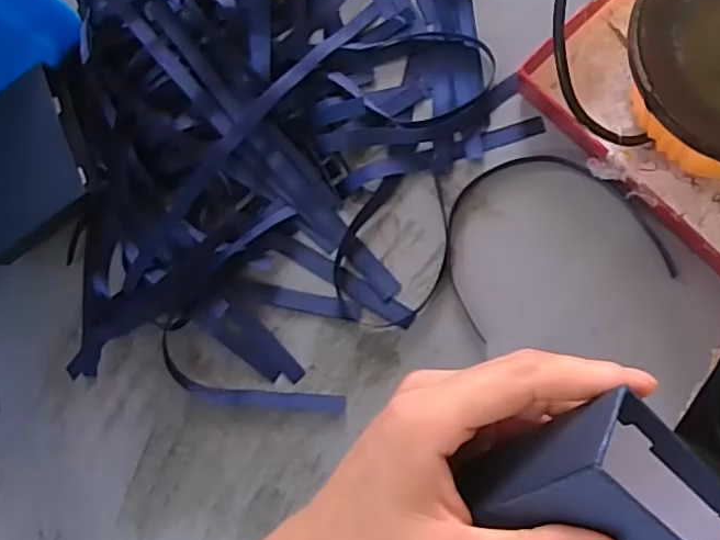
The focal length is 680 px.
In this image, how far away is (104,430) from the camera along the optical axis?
0.400 meters

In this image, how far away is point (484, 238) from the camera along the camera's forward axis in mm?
354

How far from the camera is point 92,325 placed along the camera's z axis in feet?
1.301

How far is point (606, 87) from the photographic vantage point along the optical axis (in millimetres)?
349

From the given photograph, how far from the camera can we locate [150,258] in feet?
1.257

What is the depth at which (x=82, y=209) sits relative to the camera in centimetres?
40.7

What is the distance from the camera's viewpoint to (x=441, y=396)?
0.675 ft

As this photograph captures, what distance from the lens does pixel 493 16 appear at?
1.222 ft
